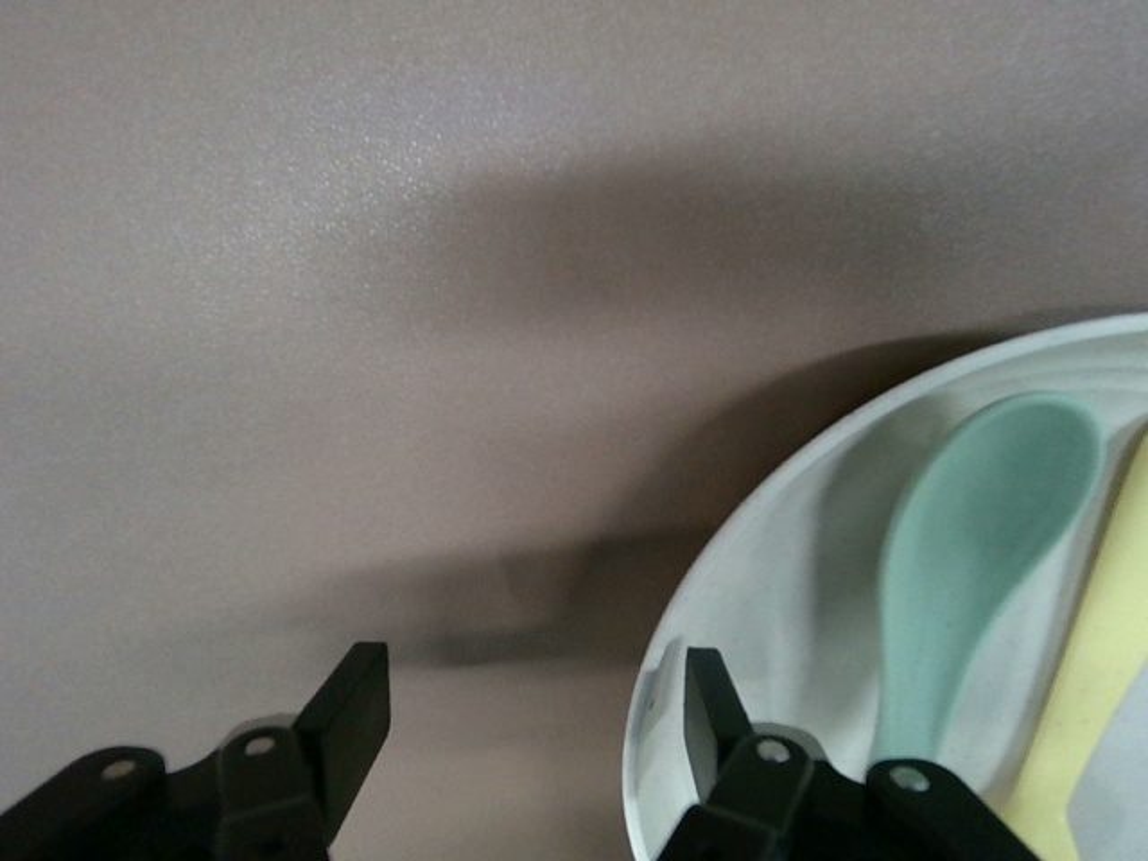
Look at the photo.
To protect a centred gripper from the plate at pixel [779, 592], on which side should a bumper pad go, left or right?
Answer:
Right
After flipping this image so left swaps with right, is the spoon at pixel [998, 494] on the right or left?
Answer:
Left
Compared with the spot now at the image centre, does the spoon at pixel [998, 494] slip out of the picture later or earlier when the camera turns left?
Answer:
Earlier
